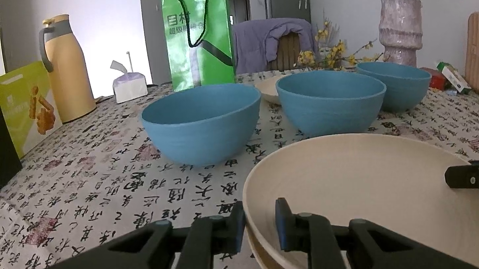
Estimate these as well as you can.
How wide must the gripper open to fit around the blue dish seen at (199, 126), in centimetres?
13
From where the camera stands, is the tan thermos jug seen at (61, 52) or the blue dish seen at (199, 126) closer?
blue dish
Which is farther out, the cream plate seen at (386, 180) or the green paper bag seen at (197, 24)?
green paper bag
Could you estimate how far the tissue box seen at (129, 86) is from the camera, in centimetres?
65
